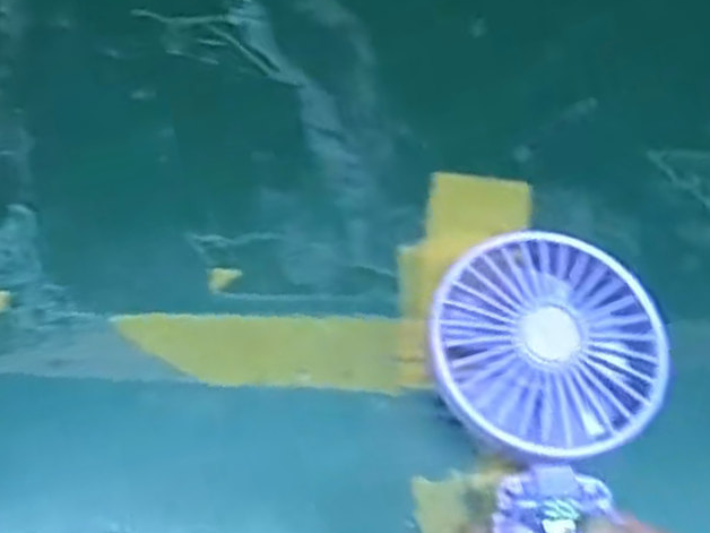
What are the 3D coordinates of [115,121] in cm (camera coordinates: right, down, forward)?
(-11.5, -7.0, 42.2)

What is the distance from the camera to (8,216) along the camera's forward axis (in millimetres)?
406

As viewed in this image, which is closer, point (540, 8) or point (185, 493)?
point (185, 493)

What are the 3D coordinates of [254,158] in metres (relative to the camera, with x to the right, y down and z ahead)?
(-0.048, -0.051, 0.420)

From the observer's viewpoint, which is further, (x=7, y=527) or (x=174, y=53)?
(x=174, y=53)

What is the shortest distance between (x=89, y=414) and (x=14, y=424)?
0.031 meters

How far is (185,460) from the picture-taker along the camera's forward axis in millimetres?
374

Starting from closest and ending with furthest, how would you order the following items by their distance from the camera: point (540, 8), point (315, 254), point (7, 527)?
point (7, 527), point (315, 254), point (540, 8)

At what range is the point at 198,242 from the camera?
40.6 cm

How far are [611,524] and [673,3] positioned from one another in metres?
0.261

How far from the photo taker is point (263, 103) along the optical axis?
430 mm

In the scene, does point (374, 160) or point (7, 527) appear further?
point (374, 160)

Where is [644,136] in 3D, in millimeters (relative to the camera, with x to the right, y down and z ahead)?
(137, -63, 435)

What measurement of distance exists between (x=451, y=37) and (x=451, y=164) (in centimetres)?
7.1

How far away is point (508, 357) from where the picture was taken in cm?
34.8

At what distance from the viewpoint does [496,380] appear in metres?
0.347

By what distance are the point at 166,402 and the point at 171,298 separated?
0.045 meters

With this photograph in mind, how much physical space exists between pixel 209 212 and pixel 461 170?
11.9 cm

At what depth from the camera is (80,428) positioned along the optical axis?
1.235 feet

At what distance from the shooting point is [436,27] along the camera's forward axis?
0.450 metres

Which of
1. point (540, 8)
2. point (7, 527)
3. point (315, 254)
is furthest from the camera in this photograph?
point (540, 8)

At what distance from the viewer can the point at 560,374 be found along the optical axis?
0.345m
